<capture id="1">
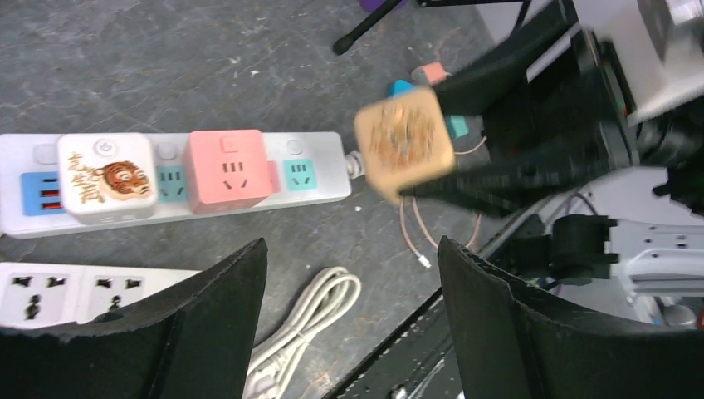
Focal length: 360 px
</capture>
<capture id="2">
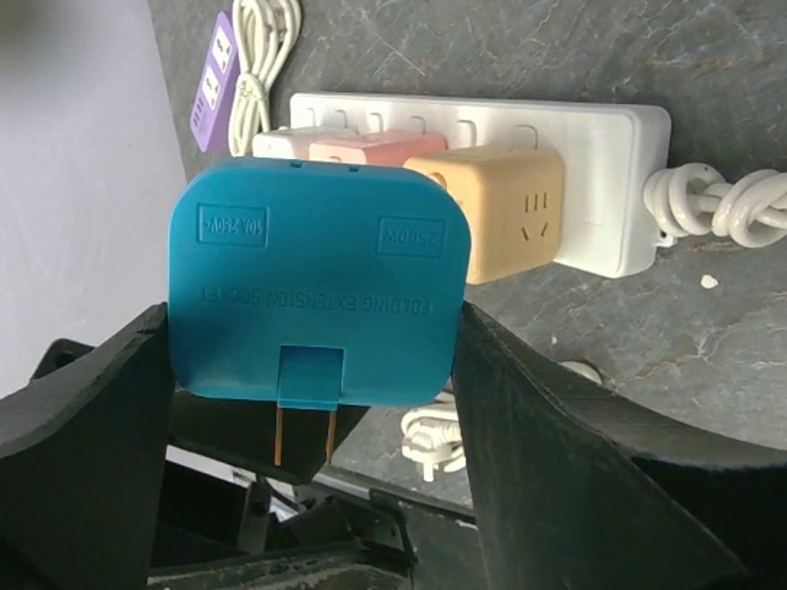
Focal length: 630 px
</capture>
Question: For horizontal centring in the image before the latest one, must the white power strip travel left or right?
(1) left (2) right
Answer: (2) right

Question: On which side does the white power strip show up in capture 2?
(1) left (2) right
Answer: (2) right

